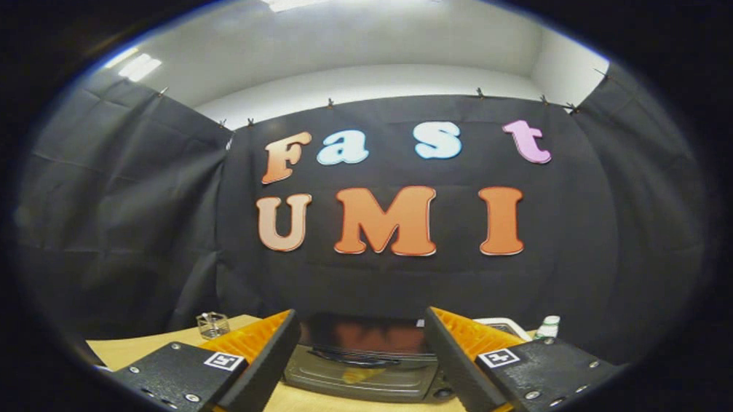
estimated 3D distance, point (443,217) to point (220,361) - 69 cm
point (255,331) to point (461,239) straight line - 66 cm
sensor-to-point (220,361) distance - 6 cm
